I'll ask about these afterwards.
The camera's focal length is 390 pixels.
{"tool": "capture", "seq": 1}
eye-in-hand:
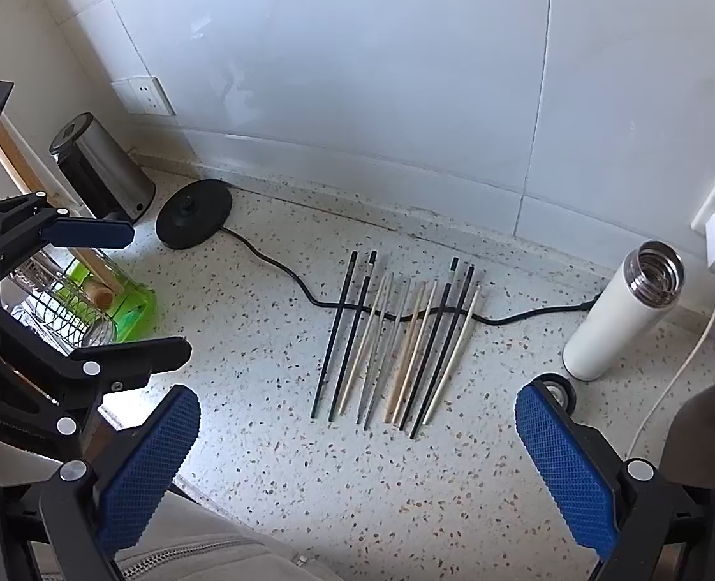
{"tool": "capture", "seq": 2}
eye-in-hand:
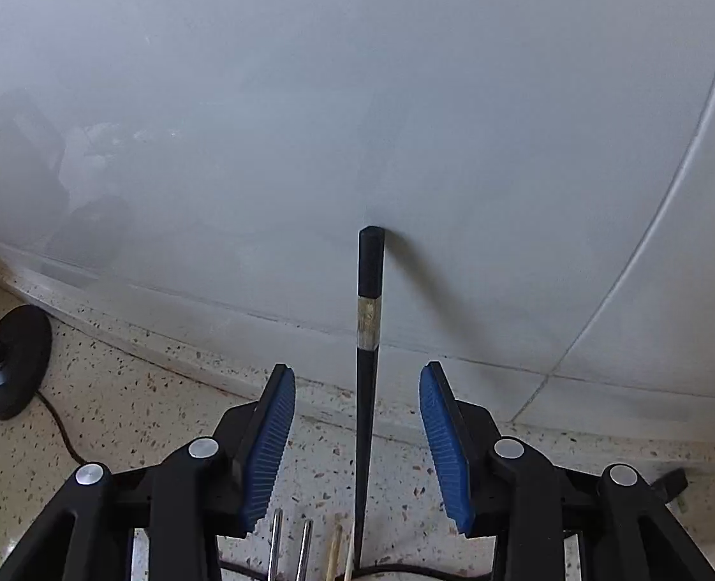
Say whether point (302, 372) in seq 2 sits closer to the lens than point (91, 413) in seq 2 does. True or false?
true
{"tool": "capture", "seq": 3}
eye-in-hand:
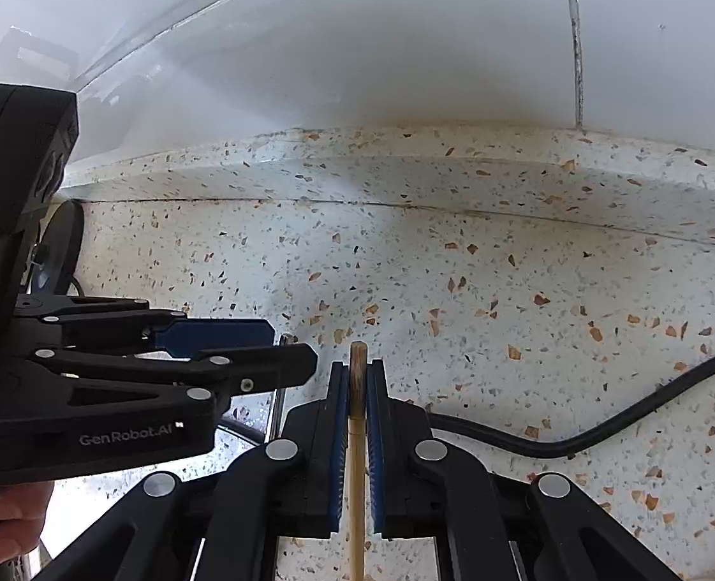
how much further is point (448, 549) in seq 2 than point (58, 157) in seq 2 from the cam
Depth difference is 9.2 cm.
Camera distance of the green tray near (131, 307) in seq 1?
Depth: 57.2 cm.
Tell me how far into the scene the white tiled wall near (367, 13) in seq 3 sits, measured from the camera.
Maybe 9.1 cm.
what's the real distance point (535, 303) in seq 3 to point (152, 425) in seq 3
They're about 14.5 cm apart.
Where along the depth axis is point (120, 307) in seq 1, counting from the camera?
Looks like 56.4 cm.
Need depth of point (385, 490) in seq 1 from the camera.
It's roughly 40.8 cm from the lens.
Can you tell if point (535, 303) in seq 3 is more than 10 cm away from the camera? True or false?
true
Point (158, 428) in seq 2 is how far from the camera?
Approximately 30.4 cm.
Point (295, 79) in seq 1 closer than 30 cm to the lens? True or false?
false
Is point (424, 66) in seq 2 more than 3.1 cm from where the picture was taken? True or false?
true
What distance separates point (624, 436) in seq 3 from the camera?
12.1 cm, roughly.
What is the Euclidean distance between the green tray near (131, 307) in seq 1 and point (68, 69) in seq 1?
Just about 54.7 cm.
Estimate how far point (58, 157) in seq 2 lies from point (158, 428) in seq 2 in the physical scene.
That's roughly 25.2 cm.
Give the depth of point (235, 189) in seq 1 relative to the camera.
I'd say 70.3 cm.
